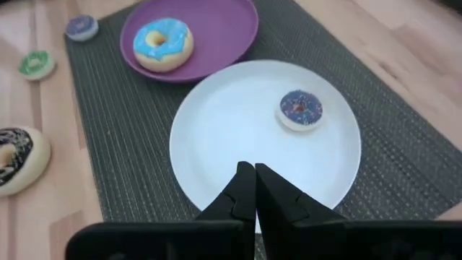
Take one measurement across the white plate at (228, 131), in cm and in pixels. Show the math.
Real size ≈ 19.5 cm
Edges: (170, 136), (358, 133)
Size in pixels = √((358 - 170)² + (136 - 133)²) = 188 px
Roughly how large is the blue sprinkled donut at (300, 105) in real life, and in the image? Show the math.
Real size ≈ 4.6 cm
Edges: (279, 104), (320, 117)
Size in pixels = √((320 - 279)² + (117 - 104)²) = 43 px
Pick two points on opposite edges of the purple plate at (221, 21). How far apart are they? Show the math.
Real size ≈ 18.7 cm
Edges: (120, 41), (253, 41)
Size in pixels = 253 - 120 = 133 px
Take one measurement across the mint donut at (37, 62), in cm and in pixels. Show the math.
Real size ≈ 4.7 cm
Edges: (22, 75), (50, 56)
Size in pixels = √((50 - 22)² + (75 - 56)²) = 34 px
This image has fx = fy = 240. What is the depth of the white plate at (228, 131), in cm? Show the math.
Distance from the camera = focal length · real size / size in pixels = 240 · 19.5 / 188 = 24.9 cm
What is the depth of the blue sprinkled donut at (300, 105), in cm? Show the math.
Distance from the camera = focal length · real size / size in pixels = 240 · 4.6 / 43 = 25.7 cm
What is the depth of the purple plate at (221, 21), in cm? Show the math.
Distance from the camera = focal length · real size / size in pixels = 240 · 18.7 / 133 = 33.7 cm
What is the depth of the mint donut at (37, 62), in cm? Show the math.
Distance from the camera = focal length · real size / size in pixels = 240 · 4.7 / 34 = 33.2 cm
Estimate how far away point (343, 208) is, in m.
0.23
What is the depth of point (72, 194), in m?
0.26
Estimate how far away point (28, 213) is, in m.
0.26
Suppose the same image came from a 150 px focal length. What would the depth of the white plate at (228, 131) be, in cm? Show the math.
Distance from the camera = focal length · real size / size in pixels = 150 · 19.5 / 188 = 15.6 cm
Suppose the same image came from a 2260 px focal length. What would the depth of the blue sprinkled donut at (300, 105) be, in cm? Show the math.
Distance from the camera = focal length · real size / size in pixels = 2260 · 4.6 / 43 = 241.8 cm
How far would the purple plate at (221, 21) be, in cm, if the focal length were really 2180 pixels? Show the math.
Distance from the camera = focal length · real size / size in pixels = 2180 · 18.7 / 133 = 306.5 cm
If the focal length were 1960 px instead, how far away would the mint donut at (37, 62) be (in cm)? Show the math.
Distance from the camera = focal length · real size / size in pixels = 1960 · 4.7 / 34 = 270.9 cm
